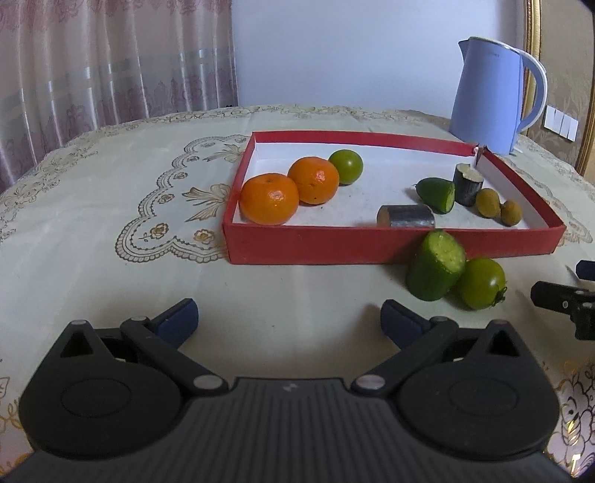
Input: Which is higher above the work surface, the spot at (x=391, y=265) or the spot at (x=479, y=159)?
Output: the spot at (x=479, y=159)
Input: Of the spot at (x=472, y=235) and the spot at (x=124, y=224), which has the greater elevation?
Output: the spot at (x=472, y=235)
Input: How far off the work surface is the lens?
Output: 13.1 centimetres
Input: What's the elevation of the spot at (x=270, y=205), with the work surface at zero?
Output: 2.5 centimetres
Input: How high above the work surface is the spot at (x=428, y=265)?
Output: 2.5 centimetres
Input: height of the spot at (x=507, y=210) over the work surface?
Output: 1.8 centimetres
